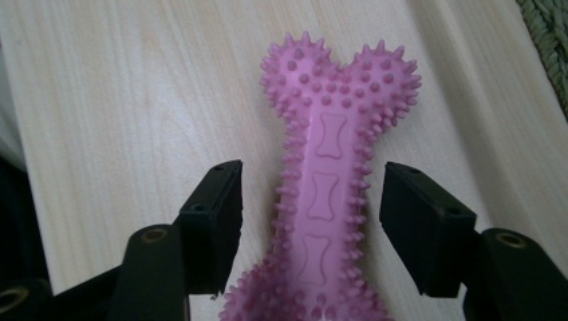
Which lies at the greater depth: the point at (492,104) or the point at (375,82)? point at (492,104)
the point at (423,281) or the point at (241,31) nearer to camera point at (423,281)
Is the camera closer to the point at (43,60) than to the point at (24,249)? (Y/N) Y.
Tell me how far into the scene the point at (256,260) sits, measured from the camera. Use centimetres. 12.3
